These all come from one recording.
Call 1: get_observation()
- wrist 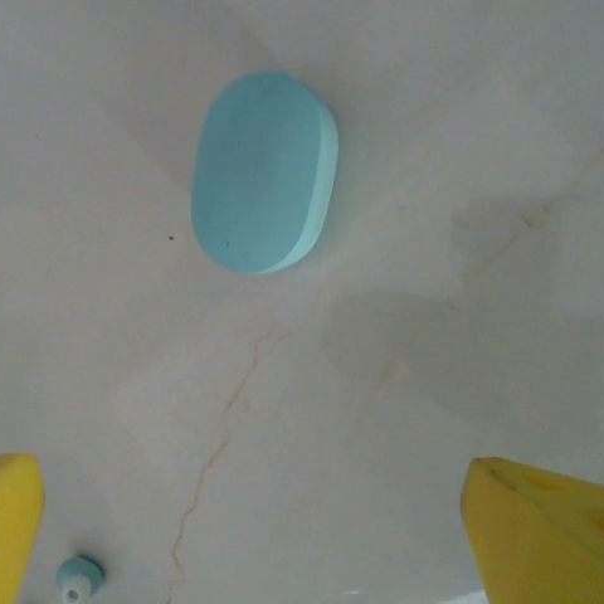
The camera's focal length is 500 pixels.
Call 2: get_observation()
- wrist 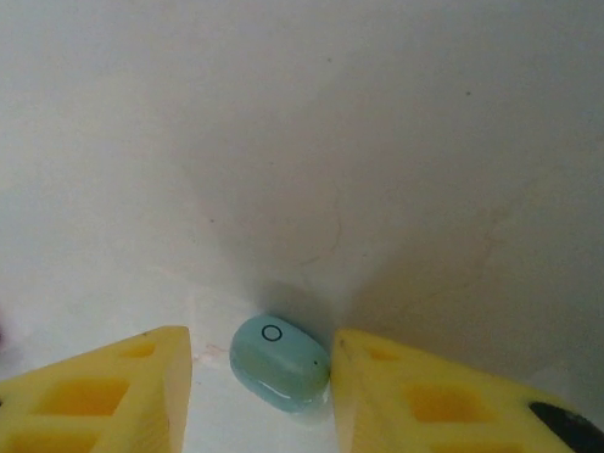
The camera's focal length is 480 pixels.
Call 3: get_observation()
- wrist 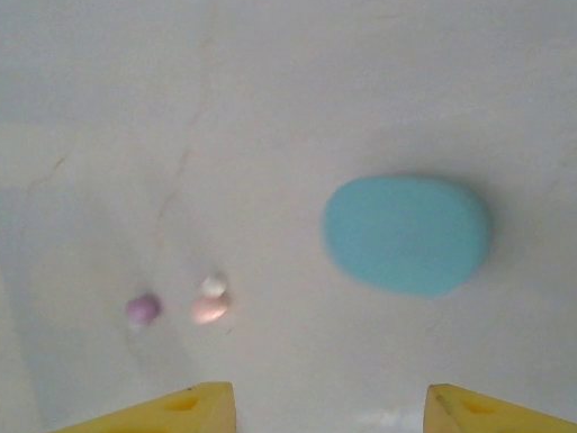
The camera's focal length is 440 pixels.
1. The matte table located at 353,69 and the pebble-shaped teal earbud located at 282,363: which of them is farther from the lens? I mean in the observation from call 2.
The pebble-shaped teal earbud.
